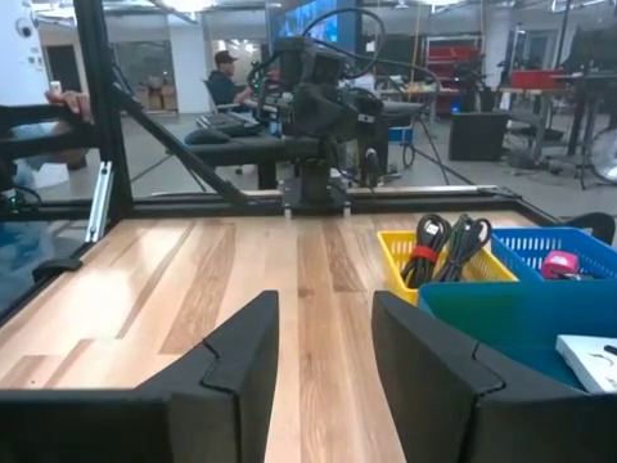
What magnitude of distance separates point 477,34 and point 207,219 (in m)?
3.954

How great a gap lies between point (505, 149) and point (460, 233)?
417.2 centimetres

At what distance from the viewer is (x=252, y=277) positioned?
540 millimetres

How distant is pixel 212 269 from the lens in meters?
0.560

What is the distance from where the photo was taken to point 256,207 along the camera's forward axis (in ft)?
2.515

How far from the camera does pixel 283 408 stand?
0.328m

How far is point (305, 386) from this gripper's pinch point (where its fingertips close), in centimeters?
26.7

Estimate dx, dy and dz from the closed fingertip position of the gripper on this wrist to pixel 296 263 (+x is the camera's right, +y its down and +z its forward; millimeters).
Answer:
(-22, 24, 468)

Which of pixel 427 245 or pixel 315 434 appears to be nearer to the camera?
pixel 315 434

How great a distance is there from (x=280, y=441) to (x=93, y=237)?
0.503 m

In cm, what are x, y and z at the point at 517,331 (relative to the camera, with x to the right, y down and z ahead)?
(19.4, 9.3, 39.6)

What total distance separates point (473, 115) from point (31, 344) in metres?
4.229

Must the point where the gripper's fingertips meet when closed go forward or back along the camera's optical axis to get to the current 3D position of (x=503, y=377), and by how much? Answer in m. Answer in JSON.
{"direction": "back", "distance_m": 0.045}

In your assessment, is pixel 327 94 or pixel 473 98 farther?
pixel 473 98

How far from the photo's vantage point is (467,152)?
4145 mm

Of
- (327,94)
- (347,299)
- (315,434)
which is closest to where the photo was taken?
(315,434)

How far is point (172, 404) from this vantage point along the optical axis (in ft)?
0.114

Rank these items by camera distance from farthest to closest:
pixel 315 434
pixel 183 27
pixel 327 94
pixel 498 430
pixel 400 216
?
pixel 183 27 > pixel 400 216 > pixel 327 94 > pixel 315 434 > pixel 498 430

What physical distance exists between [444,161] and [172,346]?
4.102 metres

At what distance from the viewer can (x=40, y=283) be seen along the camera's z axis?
518 millimetres

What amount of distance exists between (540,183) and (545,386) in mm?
4487

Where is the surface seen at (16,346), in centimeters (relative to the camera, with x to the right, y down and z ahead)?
(-28.9, 11.4, 39.5)

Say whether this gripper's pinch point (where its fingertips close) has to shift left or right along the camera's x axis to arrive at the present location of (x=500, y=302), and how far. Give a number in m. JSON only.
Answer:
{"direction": "right", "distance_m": 0.169}

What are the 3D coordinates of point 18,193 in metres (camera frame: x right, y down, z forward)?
(-0.551, -0.072, 0.762)

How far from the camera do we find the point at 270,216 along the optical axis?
2.491ft

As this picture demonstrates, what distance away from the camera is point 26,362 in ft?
1.230

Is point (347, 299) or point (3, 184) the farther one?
point (3, 184)
